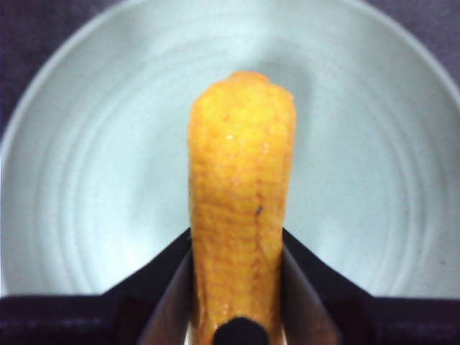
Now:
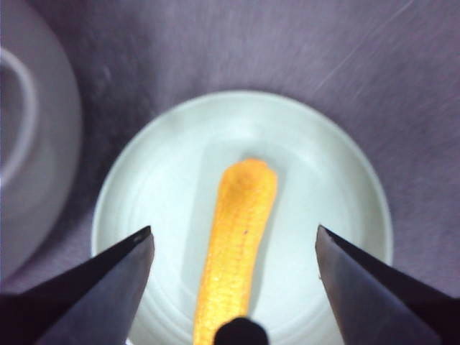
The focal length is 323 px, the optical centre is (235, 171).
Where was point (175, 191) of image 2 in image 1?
[139, 146]
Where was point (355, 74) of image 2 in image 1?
out of view
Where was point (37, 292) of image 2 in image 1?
on the gripper
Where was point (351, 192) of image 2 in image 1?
[427, 151]
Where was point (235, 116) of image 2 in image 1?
[239, 15]
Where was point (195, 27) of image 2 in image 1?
out of view
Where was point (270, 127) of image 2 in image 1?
[300, 37]
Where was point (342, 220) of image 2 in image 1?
[406, 194]
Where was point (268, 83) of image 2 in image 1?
out of view
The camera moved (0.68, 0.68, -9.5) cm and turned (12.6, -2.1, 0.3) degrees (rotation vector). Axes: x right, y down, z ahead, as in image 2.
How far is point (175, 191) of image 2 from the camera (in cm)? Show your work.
Same point in image 1: (139, 146)
Lens distortion: small
Without the rotation = (139, 146) rotated by (-12.6, 2.1, -0.3) degrees = (151, 218)
Disparity in y = 218 - 191 = 27 px
Pixels from centre = 218 - 171 = 47 px
Depth = (focal length * move down - pixels from centre * move ahead) / disparity = (323 * 0.68 - 47 * (-9.5)) / 27 = (219.64 - (-446.5)) / 27 = 666.14 / 27 = 24.7 cm
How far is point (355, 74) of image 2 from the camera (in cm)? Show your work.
Same point in image 1: out of view, so can't triangulate
Depth by eye: about 26.1 cm
